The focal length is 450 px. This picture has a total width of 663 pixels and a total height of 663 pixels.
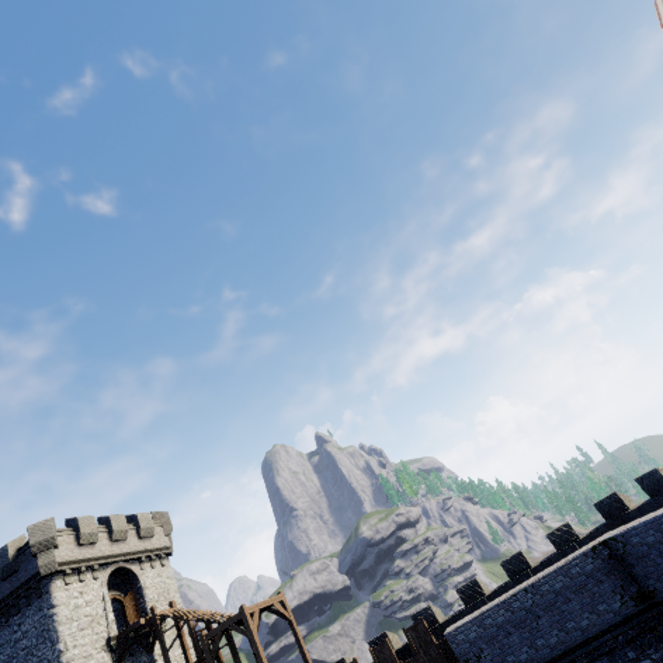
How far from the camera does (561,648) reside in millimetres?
18313

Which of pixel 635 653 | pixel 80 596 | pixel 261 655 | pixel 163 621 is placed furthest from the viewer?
pixel 163 621

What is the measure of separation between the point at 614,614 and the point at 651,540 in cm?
360

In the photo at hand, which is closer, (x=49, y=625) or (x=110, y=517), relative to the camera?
(x=49, y=625)

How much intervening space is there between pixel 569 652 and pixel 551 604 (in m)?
1.74

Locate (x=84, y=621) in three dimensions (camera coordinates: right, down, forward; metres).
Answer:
(-14.92, 17.54, 26.72)

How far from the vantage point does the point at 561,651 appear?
1825cm

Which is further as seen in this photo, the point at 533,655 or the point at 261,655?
the point at 261,655

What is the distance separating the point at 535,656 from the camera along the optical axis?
18.6 m

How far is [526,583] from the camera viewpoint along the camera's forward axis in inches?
775

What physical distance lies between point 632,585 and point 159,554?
30812 millimetres

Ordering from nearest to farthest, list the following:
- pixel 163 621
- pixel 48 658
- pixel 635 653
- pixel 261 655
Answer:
1. pixel 635 653
2. pixel 261 655
3. pixel 48 658
4. pixel 163 621

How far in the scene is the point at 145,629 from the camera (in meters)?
29.2

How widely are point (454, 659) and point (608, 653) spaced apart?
6269mm

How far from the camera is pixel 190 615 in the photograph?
27164mm

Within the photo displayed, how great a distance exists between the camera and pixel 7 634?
26.8 meters

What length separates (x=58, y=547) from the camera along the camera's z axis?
1088 inches

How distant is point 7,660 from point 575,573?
31.8 m

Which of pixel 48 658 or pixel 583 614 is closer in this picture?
pixel 583 614

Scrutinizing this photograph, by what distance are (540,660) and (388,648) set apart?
671cm

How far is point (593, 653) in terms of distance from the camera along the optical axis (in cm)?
1821

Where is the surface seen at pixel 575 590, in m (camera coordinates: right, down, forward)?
(10.16, 10.83, 18.70)

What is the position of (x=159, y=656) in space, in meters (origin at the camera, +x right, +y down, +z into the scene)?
(-11.37, 21.44, 29.17)
